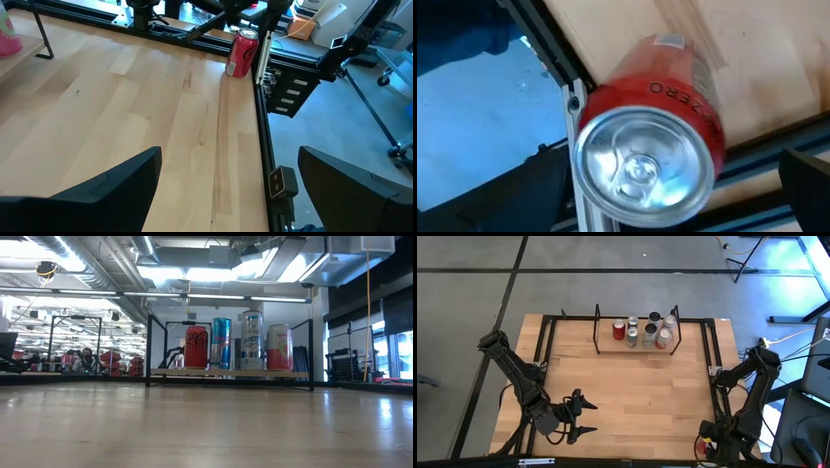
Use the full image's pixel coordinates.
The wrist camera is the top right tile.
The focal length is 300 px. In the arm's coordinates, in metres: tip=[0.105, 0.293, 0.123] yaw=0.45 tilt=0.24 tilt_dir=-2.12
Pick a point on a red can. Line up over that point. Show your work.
Red can: at (650, 141)
Spot straight below the gripper: (681, 157)
Offset right in the picture: about -0.013 m
Offset up in the picture: about 0.006 m
Picture right, in the arm's axes = (cos(yaw), sin(yaw)) = (cos(0.45), sin(0.45)) = (0.900, 0.435)
Picture up, in the arm's axes = (-sin(yaw), cos(yaw)) = (-0.435, 0.900)
Move = offset right * picture right + offset up * picture up = -0.013 * (0.900, 0.435) + 0.006 * (-0.435, 0.900) = (-0.014, 0.000) m
Goal = tip + move = (0.105, 0.293) + (-0.014, 0.000) = (0.091, 0.293) m
Length of the move = sqrt((-0.014)^2 + 0.000^2) = 0.014 m
Lined up before moving (within 0.02 m)? 0.014 < 0.02, so yes
